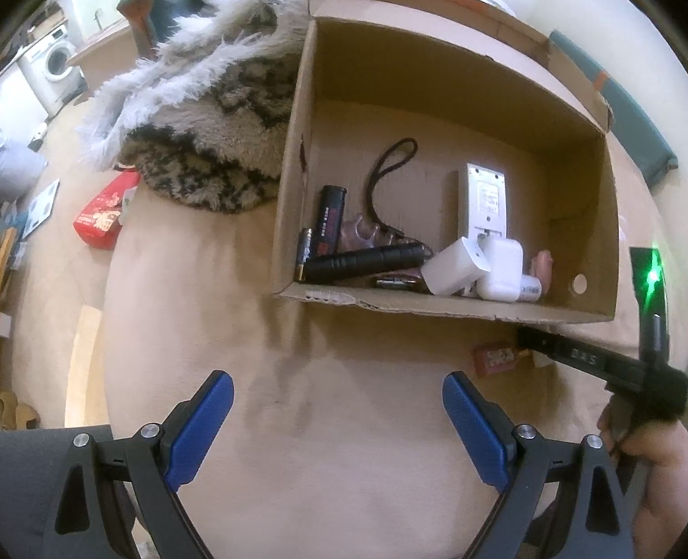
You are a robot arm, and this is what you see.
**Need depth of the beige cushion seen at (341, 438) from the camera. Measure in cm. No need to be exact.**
It's roughly 18 cm from the lens.

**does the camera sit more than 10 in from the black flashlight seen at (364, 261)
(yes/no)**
No.

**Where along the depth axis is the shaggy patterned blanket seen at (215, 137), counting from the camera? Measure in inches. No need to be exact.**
The depth is 7 in.

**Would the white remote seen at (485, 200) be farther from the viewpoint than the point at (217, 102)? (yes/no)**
Yes.

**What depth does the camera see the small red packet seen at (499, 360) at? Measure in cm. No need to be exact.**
Somewhere near 20 cm.

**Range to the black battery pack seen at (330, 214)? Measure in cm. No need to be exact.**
Depth: 21 cm.

